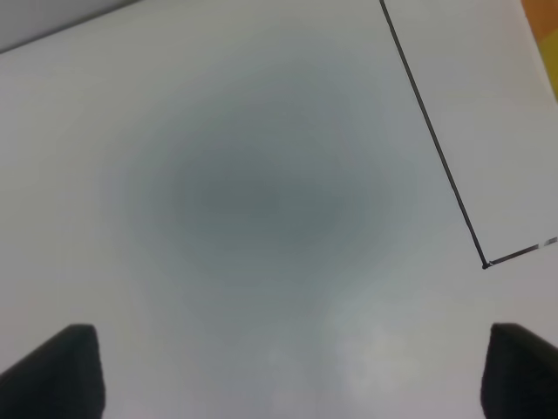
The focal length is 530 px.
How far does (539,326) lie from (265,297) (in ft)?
0.583

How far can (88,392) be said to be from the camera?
4.49 inches

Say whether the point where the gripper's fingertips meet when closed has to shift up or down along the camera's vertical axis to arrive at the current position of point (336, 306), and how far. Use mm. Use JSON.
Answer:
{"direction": "down", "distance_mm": 32}

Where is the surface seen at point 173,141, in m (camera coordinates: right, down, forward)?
(-0.075, -0.048, 0.357)

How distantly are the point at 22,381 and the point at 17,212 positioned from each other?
30.2cm

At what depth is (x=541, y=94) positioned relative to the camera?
346mm

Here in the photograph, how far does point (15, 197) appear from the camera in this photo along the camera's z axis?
362 millimetres

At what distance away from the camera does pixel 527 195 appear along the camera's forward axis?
0.345 metres

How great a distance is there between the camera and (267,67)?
354mm

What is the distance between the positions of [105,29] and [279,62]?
0.120 metres

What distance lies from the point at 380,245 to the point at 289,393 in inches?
4.49

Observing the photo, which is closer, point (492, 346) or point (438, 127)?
point (492, 346)

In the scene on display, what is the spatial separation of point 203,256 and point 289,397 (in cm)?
10.9

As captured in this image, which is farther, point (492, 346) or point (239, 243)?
point (239, 243)

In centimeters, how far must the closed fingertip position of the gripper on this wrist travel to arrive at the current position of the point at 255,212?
23.3

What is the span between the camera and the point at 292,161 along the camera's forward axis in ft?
1.157

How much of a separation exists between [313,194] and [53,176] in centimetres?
17.6

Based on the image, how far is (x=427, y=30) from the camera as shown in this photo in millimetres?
348

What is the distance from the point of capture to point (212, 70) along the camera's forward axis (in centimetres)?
35.6

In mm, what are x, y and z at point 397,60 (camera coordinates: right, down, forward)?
(74, -100, 350)

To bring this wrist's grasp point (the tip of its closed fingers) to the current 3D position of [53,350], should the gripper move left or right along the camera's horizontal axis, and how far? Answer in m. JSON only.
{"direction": "left", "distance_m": 0.049}

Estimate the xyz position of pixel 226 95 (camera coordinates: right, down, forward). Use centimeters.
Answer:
(-3.9, -7.9, 35.5)

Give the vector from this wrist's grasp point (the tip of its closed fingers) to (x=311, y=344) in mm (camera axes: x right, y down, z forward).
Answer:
(15, 57, 227)

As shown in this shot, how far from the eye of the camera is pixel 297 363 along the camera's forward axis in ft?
1.150
